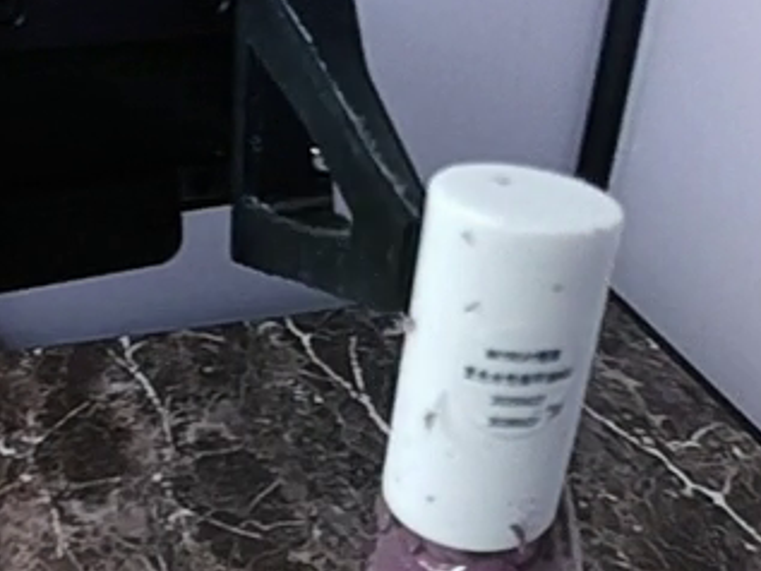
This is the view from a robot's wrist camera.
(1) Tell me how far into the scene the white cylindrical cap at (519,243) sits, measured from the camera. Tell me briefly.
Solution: Measured from the camera, the white cylindrical cap at (519,243) is 2.3in away.
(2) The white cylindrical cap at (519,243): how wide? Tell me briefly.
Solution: The width across the white cylindrical cap at (519,243) works out to 0.6in.
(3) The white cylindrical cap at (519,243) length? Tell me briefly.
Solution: The real-world length of the white cylindrical cap at (519,243) comes to approximately 1.3in.
